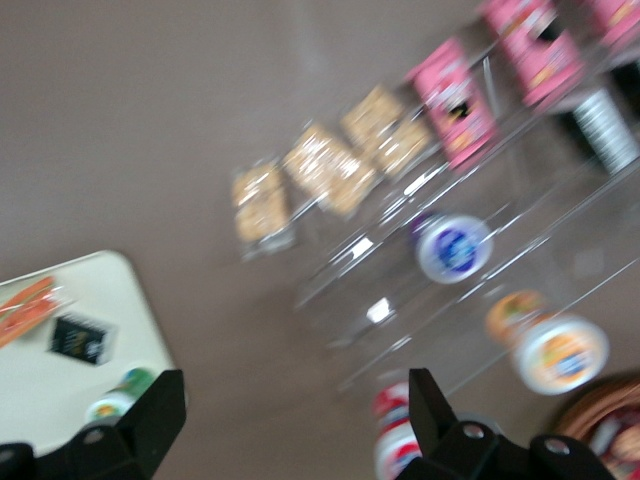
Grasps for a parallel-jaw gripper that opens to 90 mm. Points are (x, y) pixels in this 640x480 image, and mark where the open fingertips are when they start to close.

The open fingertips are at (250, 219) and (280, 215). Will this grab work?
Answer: No

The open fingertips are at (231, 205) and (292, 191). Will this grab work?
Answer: Yes

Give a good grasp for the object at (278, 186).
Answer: [[231, 213], [295, 199]]

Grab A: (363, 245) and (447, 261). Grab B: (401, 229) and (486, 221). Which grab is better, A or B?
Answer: B

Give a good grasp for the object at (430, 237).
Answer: [[419, 277], [470, 208]]

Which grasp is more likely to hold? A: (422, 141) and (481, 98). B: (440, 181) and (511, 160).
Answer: A

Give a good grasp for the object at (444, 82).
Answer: [[424, 142], [472, 79]]

